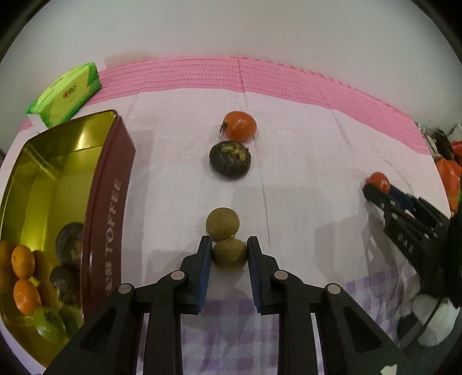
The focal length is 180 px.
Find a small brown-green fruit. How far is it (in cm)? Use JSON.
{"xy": [230, 254], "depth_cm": 10.8}
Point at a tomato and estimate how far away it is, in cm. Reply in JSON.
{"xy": [240, 125], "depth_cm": 15.9}
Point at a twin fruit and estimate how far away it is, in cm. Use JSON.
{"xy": [222, 223], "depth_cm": 11.6}
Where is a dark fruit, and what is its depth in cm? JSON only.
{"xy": [230, 160], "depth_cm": 14.4}
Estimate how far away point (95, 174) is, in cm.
9.3
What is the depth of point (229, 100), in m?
0.210
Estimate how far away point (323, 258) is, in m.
0.134
